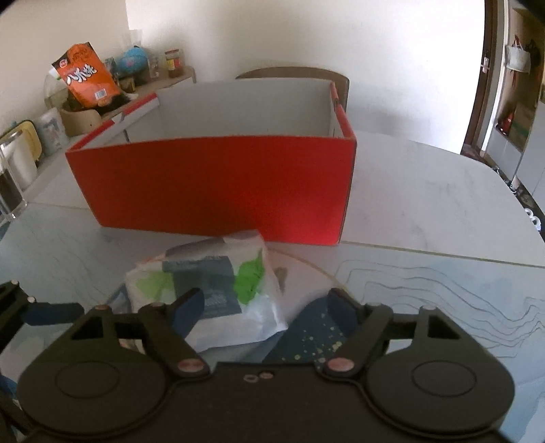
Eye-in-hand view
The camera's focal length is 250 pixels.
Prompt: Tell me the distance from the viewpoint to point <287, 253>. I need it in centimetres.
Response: 22.9 cm

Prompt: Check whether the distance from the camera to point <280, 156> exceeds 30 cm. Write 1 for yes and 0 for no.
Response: 0

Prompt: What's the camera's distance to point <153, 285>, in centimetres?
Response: 15.3 cm

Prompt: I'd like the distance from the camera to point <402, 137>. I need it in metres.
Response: 0.961 m

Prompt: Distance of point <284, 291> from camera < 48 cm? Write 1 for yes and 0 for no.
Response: 1

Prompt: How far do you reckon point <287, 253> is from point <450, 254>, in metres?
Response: 0.173 m

